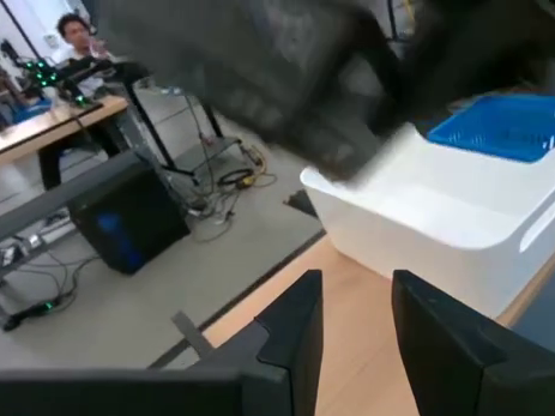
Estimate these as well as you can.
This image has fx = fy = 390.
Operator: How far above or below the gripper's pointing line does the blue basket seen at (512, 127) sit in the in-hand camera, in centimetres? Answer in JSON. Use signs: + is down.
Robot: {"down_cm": -0.4}
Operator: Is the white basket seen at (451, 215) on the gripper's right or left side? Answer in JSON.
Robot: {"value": "right"}
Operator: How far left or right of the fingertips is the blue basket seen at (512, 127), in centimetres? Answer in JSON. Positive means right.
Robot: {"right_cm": 20.4}
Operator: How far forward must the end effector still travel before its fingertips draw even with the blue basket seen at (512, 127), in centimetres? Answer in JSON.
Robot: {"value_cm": 35.0}
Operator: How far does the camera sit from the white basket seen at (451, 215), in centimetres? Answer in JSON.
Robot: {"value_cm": 37.8}
